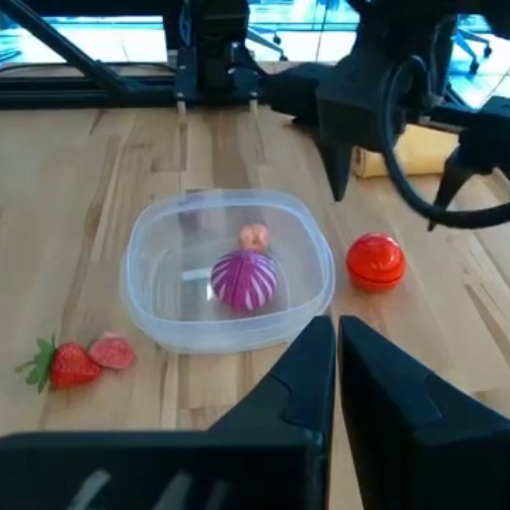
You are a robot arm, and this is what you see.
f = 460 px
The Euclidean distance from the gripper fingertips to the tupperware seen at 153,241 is 38.4 centimeters.
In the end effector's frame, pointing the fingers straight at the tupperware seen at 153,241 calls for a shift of 15.4 centimeters to the left and 9.1 centimeters down.
